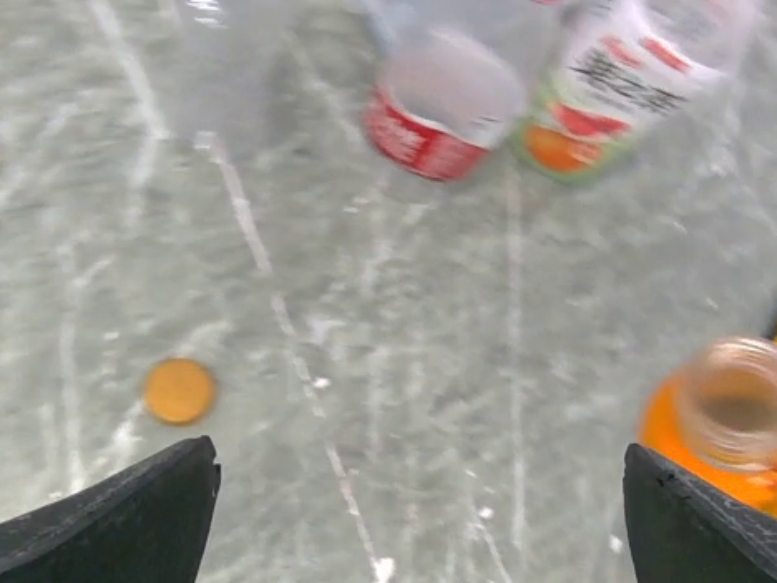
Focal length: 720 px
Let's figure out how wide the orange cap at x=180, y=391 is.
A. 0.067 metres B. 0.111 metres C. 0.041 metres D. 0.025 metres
C
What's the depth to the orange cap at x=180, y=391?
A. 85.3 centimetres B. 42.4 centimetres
B
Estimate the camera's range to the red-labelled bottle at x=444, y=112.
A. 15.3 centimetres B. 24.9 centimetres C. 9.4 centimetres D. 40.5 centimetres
D
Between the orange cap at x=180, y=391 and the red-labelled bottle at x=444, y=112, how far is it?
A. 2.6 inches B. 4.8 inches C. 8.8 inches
C
